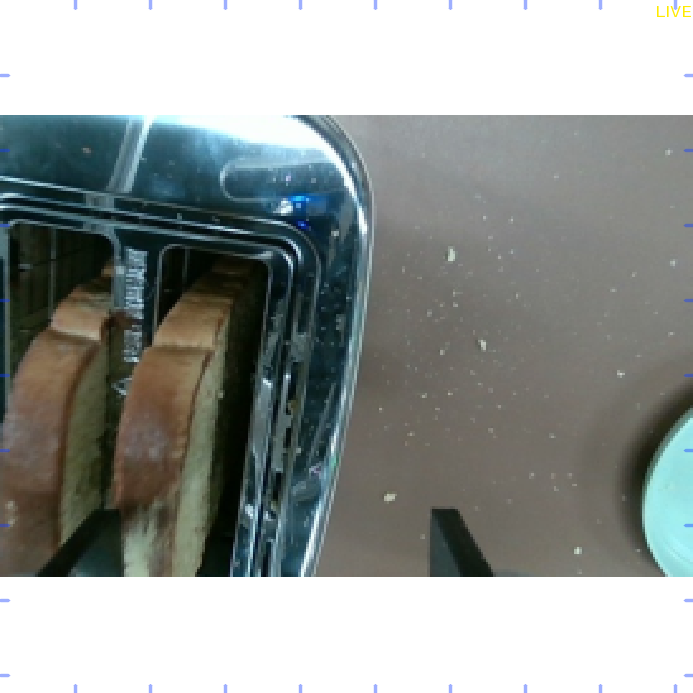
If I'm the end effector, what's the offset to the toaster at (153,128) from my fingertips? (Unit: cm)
3.8 left, 11.9 up, 1.2 forward
